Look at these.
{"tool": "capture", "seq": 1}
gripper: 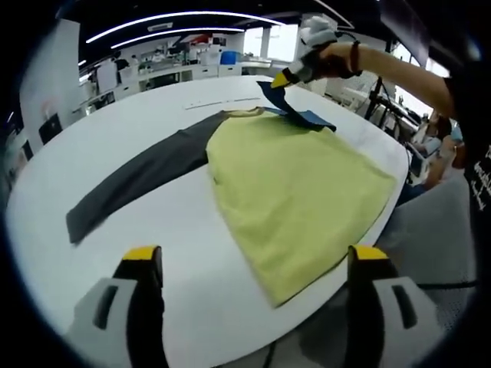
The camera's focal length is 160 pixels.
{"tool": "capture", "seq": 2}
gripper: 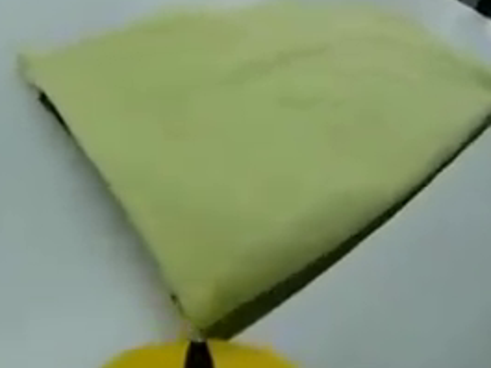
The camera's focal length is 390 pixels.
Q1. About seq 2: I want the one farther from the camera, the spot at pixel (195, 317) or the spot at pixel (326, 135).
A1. The spot at pixel (326, 135) is the more distant one.

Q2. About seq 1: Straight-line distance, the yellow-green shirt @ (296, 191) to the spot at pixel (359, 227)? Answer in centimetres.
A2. Roughly 11.6cm.

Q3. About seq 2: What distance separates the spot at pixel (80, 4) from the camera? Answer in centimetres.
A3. 30.9cm.

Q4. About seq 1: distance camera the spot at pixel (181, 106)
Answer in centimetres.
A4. That's 49.0cm.

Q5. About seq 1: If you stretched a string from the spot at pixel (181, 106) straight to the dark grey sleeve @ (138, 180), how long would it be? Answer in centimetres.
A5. approx 37.9cm

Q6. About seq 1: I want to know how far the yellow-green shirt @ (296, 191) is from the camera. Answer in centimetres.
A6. Roughly 23.7cm from the viewpoint.

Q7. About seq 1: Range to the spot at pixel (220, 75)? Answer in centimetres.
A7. The depth is 208.7cm.

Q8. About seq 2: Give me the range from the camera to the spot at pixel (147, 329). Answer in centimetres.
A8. The camera is 12.7cm from the spot at pixel (147, 329).

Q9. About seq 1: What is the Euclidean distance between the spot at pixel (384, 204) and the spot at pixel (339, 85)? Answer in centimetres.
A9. 543.8cm

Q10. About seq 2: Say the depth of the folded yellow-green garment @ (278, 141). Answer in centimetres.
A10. Estimated at 20.6cm.

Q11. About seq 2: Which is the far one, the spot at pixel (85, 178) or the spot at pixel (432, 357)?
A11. The spot at pixel (85, 178), it's more distant.

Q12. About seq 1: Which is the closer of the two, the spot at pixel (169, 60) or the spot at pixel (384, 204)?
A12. The spot at pixel (384, 204) is closest.

